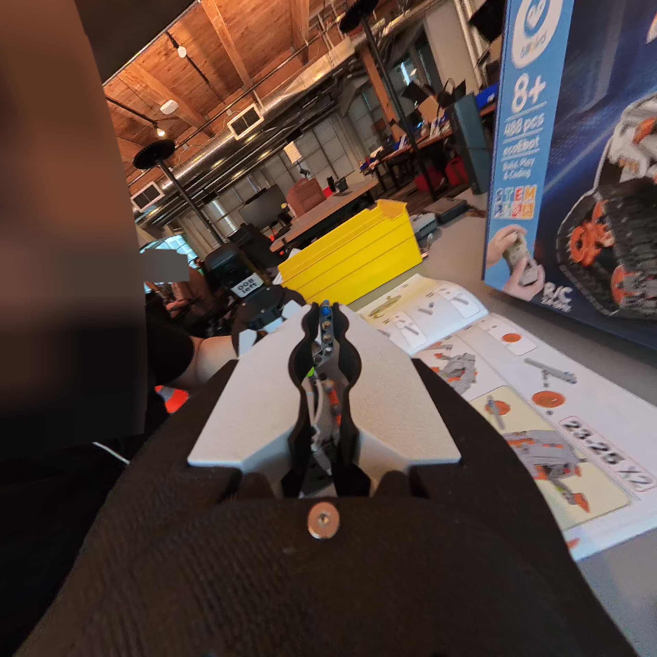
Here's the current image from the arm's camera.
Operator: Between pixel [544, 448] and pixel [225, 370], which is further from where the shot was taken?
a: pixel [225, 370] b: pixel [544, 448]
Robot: b
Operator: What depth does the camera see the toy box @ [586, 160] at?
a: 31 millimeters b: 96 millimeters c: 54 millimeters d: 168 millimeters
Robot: d
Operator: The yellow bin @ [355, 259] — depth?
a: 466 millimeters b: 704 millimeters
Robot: a
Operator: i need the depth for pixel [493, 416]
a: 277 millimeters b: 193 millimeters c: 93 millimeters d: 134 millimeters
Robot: b
